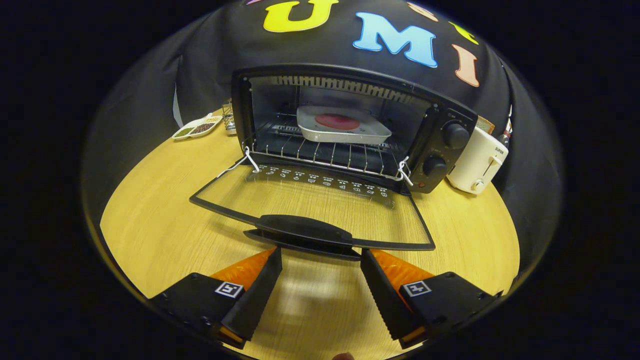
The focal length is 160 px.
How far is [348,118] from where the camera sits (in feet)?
0.935

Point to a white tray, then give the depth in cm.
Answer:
[343, 127], 25.0 cm

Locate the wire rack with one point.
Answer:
(320, 152)

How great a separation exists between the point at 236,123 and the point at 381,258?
0.836 ft

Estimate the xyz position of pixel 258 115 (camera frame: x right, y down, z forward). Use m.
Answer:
(-0.100, -0.124, 0.214)

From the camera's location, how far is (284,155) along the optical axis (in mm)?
229

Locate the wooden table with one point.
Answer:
(150, 220)

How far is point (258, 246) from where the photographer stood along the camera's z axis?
0.533 feet

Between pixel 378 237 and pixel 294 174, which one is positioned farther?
pixel 294 174

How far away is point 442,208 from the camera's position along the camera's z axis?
0.768ft

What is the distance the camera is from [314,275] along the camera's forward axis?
148 millimetres

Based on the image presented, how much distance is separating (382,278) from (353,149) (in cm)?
21.0

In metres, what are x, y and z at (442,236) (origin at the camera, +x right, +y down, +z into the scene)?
(0.182, 0.089, 0.194)

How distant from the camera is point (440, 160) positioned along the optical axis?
186mm

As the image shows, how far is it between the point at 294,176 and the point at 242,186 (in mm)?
79

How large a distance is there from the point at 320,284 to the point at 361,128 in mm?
263

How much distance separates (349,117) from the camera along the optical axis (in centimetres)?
28.9

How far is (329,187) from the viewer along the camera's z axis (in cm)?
23.9

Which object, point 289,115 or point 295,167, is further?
point 289,115

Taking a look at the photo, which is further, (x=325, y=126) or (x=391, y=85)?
(x=325, y=126)
